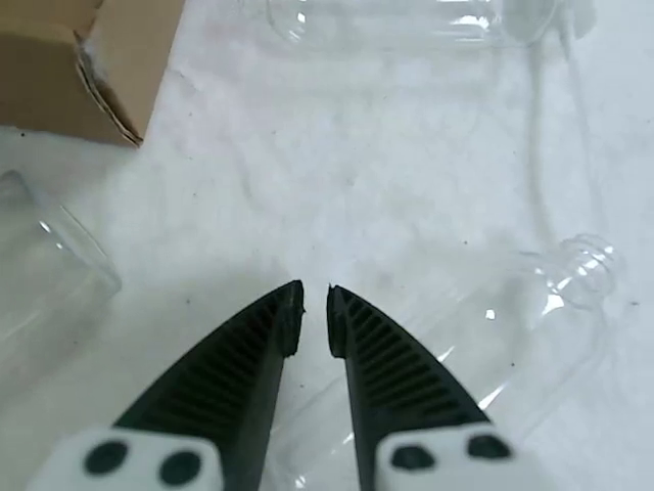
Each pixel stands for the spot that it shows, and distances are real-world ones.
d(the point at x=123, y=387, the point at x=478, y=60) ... 20 centimeters
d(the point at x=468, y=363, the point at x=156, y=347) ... 11 centimeters
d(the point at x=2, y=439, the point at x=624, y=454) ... 22 centimeters
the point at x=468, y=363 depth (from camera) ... 18 centimeters
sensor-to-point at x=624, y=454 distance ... 17 centimeters
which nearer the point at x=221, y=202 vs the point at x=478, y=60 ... the point at x=221, y=202
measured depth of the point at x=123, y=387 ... 15 centimeters
